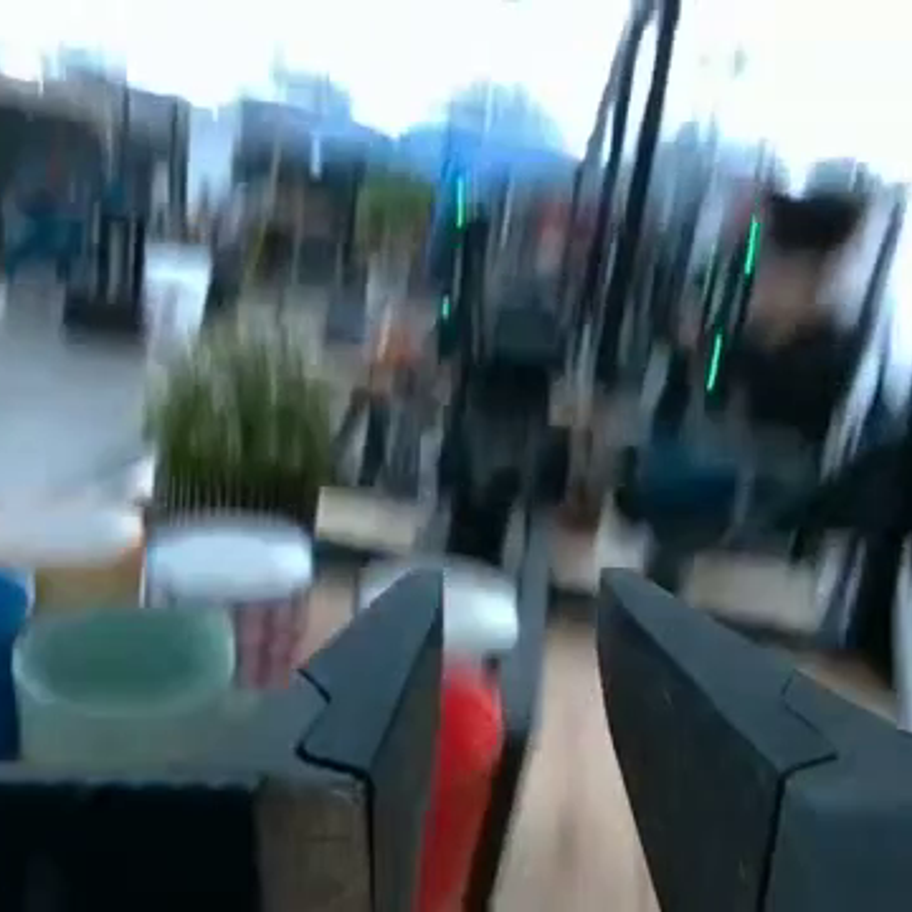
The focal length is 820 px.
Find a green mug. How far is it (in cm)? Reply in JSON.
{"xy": [122, 672], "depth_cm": 35.6}
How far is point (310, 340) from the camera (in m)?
0.665
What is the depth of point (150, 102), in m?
3.924
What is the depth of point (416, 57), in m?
3.211
